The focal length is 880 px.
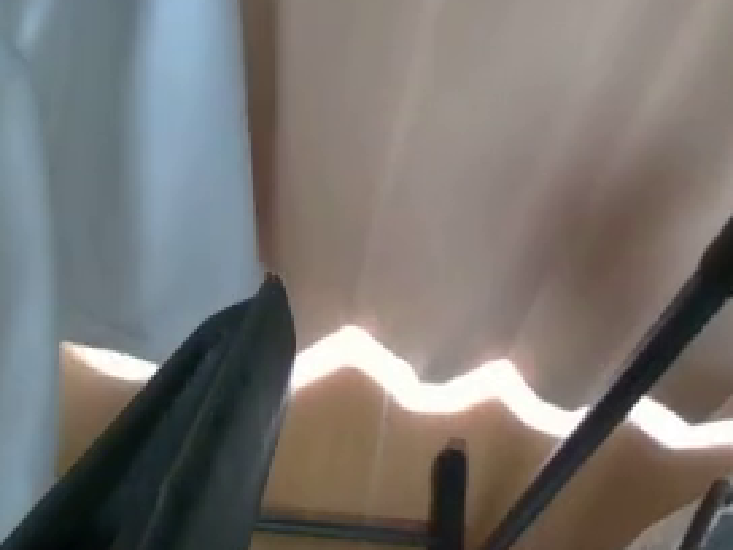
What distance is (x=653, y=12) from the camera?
1.976 feet

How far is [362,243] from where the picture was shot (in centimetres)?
89.8

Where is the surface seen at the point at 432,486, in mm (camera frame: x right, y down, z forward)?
(78, 248, 1011)

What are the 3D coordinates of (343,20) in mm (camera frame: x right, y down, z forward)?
(-12, -176, 642)

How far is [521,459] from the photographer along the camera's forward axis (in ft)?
3.379

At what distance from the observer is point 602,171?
29.94 inches

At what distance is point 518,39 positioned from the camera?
63.8cm

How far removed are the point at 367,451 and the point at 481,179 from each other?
1.234 ft

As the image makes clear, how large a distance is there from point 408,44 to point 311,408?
507mm

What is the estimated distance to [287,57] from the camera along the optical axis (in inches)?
26.80

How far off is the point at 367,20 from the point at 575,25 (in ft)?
0.479

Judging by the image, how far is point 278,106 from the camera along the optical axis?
28.75 inches

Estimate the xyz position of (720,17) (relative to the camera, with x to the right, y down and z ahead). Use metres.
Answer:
(0.249, -0.183, 0.594)

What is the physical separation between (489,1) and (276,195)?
30.3 centimetres

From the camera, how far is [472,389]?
3.489 ft

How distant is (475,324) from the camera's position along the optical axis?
1.017 meters

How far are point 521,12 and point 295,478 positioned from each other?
58.6 cm
